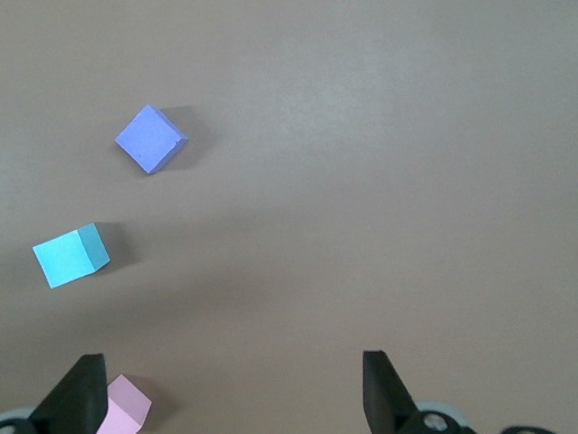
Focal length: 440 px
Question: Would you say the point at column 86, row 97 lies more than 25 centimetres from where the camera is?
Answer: Yes

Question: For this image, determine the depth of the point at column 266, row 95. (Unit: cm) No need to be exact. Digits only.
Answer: 58

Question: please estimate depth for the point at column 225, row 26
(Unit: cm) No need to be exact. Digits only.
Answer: 56

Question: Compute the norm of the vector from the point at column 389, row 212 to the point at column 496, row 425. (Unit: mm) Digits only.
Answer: 362

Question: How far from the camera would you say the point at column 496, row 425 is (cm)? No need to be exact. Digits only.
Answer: 67

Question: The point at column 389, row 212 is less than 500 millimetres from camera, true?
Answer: No

